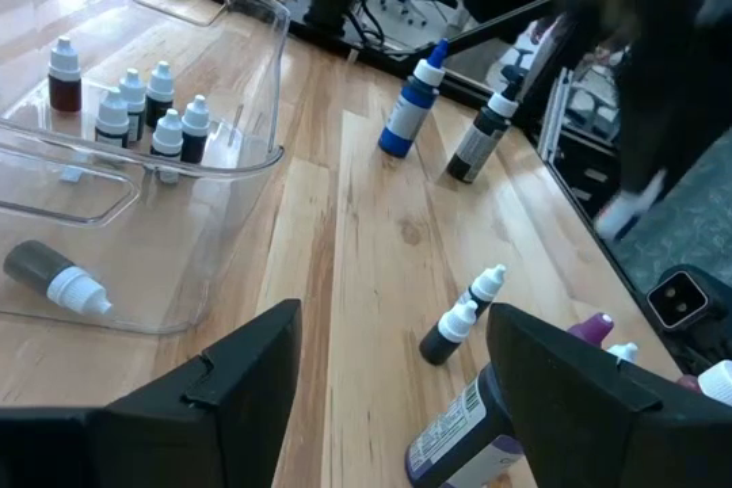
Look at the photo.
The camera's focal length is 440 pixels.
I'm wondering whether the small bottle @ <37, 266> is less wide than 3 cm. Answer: yes
